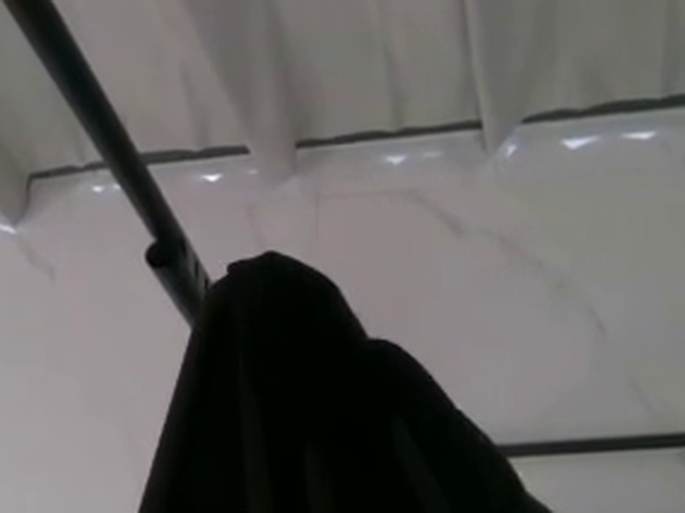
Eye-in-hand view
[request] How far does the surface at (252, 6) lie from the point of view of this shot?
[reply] around 1220mm
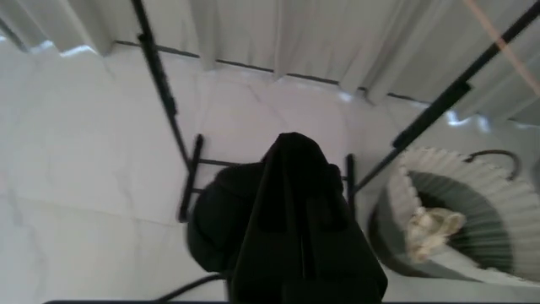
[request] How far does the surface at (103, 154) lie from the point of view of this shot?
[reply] around 1204mm
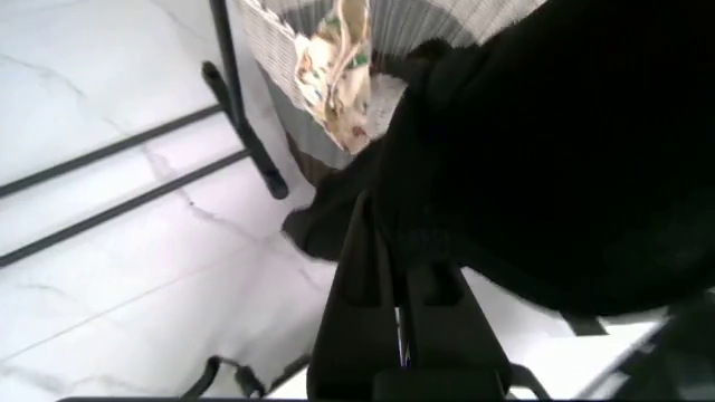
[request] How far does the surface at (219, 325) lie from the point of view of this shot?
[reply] around 725mm
